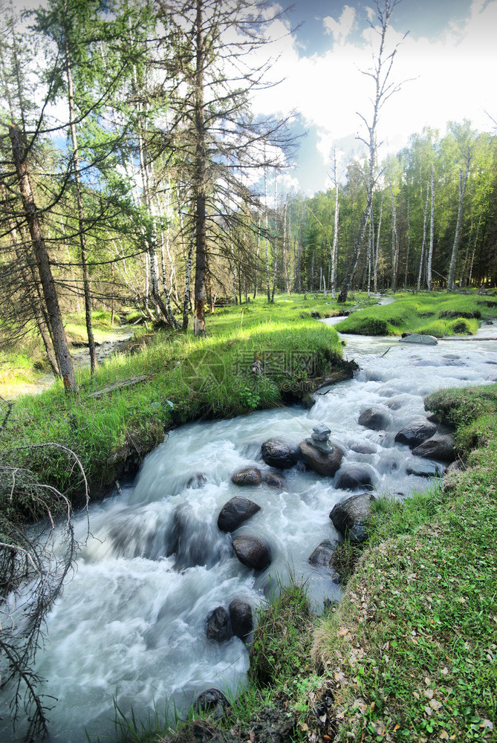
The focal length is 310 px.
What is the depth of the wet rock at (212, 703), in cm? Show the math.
Edge pixels: (217, 688), (197, 712)
Actual size ≈ 26.1 cm
Apparent size = √((217 − 197)² + (712 − 688)²) = 31 px
Distance = focal length × actual size / apparent size = 310 × 26.1 / 31 = 261.0 cm
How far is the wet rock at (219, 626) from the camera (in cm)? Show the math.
Edge pixels: (220, 606), (219, 642)
Actual size ≈ 39.5 cm
Apparent size = √((220 − 219)² + (642 − 606)²) = 36 px
Distance = focal length × actual size / apparent size = 310 × 39.5 / 36 = 340.1 cm
